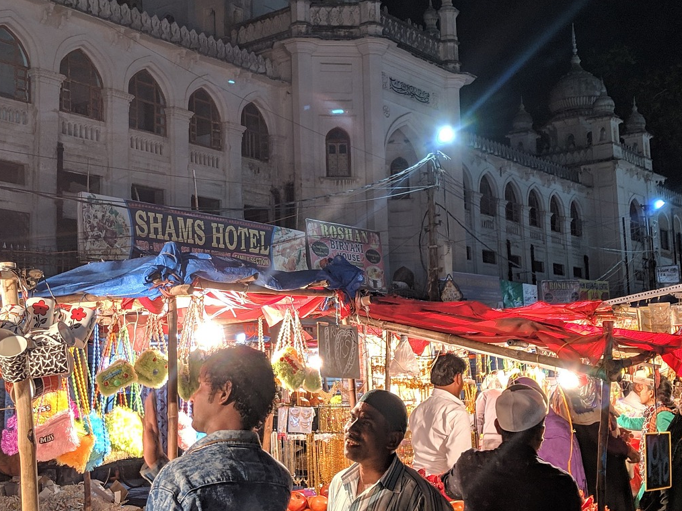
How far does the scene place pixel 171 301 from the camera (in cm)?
502

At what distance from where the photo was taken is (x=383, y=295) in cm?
630

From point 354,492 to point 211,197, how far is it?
17187mm

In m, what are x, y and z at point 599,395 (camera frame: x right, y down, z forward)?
(1.72, 0.93, 5.47)

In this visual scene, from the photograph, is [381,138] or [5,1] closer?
[5,1]

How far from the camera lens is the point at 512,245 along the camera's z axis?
99.4 feet

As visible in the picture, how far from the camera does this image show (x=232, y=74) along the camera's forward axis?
20.7 metres

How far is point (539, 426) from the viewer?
12.5 ft

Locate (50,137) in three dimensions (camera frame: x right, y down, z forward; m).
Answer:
(-5.97, -2.43, 16.43)

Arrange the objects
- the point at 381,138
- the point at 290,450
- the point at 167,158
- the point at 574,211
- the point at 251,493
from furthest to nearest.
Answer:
the point at 574,211 → the point at 381,138 → the point at 167,158 → the point at 290,450 → the point at 251,493

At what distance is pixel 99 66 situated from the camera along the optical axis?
17.7m

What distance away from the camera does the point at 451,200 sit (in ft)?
82.1

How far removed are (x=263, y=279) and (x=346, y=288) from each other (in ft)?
2.21

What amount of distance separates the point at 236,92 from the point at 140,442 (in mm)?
16251

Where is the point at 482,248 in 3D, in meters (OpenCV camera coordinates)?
(4.87, -0.26, 28.21)

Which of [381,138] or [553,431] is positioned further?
[381,138]

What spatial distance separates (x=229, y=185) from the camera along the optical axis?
2038 centimetres

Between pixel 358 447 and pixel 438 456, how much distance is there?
8.67ft

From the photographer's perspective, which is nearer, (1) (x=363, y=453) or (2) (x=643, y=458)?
(1) (x=363, y=453)

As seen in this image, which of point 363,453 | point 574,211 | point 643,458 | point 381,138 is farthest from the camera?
point 574,211

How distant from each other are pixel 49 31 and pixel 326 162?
8.19 metres

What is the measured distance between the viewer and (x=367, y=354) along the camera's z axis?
284 inches

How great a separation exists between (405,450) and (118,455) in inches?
104
